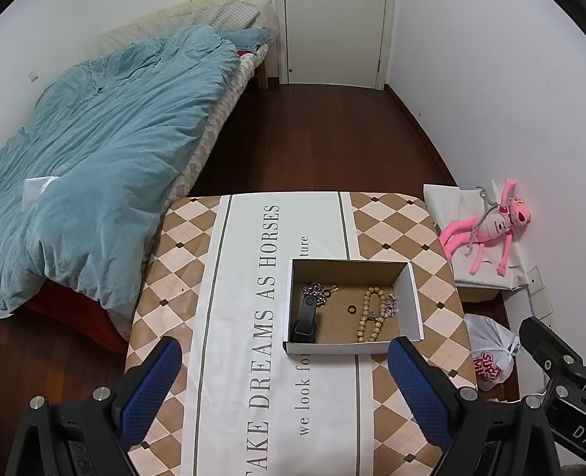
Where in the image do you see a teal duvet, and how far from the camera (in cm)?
(101, 156), 40.0 cm

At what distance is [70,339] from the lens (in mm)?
727

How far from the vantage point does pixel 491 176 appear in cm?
83.7

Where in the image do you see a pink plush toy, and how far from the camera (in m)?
[491,229], 0.716 m

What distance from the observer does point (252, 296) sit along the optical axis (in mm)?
401

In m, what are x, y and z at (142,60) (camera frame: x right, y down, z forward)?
(-0.911, -1.149, 1.170)

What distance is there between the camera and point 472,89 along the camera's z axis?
846 mm

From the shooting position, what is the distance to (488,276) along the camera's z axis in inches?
26.99

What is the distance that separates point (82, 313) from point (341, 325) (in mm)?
544

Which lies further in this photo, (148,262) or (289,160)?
(289,160)

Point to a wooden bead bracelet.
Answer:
(368,319)

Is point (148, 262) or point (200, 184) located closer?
point (148, 262)

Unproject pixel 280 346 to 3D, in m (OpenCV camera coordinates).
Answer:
(-0.017, 0.155, 0.352)

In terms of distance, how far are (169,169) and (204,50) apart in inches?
37.04

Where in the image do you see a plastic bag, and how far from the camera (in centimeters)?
(491, 353), 55.6 centimeters

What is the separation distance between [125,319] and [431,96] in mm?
1756

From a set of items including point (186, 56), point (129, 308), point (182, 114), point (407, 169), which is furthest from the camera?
point (407, 169)

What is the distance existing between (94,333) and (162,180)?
421mm

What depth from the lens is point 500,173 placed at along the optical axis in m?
0.771

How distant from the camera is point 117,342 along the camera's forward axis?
18.47 inches

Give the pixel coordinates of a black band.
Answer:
(308, 317)

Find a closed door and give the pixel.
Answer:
(335, 28)

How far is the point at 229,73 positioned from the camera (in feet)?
3.038
